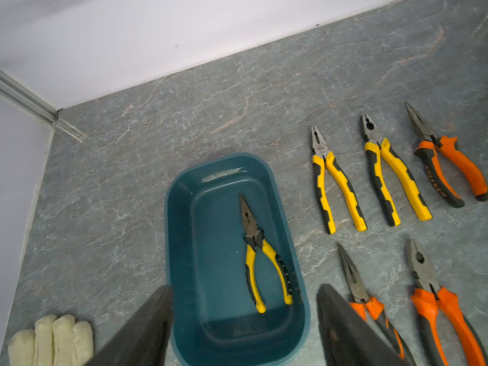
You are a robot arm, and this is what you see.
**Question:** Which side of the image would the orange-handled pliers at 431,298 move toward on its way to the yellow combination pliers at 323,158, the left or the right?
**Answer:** Left

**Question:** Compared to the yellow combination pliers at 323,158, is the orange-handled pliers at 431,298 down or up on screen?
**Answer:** Down

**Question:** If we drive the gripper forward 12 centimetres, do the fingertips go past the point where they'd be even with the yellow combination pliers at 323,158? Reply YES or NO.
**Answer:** NO

